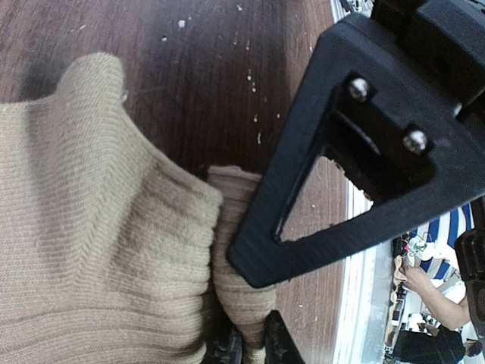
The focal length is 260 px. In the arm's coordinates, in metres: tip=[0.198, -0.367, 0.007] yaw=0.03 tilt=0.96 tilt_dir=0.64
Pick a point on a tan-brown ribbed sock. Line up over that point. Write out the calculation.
Tan-brown ribbed sock: at (248, 305)
Going straight down, the gripper lands at: (240, 317)
Offset right in the picture ~ -0.012 m (measured in the arm's xy plane; from this camera angle, the point appears right of the landing spot)
Offset up in the picture ~ 0.013 m
Picture right, in the arm's axes = (cos(yaw), sin(yaw)) = (cos(0.03), sin(0.03)) = (1.000, 0.030)
Picture up, in the arm's axes = (-sin(yaw), cos(yaw)) = (-0.030, 1.000)
Move = offset right * picture right + offset up * picture up = -0.012 * (1.000, 0.030) + 0.013 * (-0.030, 1.000) = (-0.012, 0.013) m
New position = tip + move = (0.198, -0.367) + (-0.012, 0.013) = (0.186, -0.354) m
Distance to move = sqrt((-0.012)**2 + 0.013**2) = 0.018 m
Lined up before moving (within 0.02 m)? 0.018 < 0.02, so yes
